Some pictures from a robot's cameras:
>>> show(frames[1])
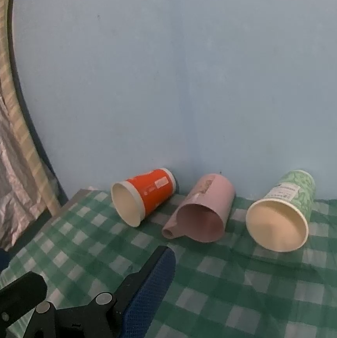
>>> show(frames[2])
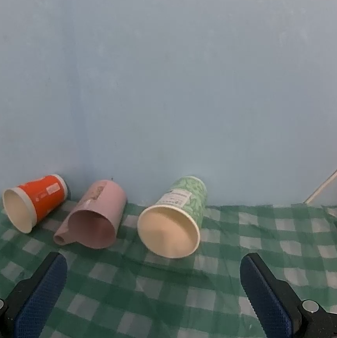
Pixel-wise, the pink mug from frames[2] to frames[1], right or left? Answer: Right.
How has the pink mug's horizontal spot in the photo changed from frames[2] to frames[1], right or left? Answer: Right.
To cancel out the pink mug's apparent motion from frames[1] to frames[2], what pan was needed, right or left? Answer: Left.
